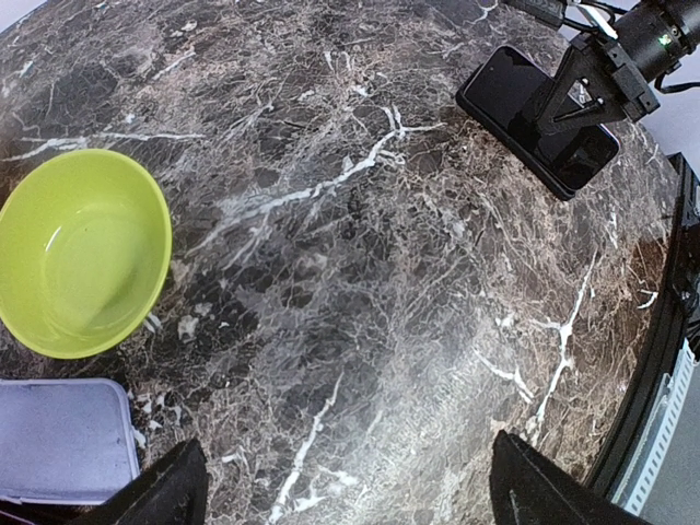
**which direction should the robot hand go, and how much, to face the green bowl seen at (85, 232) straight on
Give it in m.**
Needs 0.160 m left and 0.026 m up to point at the green bowl seen at (85, 232).

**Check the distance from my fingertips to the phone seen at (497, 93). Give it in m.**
roughly 0.343 m

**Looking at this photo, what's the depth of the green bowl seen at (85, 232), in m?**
Looks like 0.194 m.

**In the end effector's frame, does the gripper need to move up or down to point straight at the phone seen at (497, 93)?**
To aim directly at the phone seen at (497, 93), the end effector must shift, in its own frame, up.

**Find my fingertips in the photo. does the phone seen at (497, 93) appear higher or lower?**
In the photo, the phone seen at (497, 93) appears higher than the fingertips.

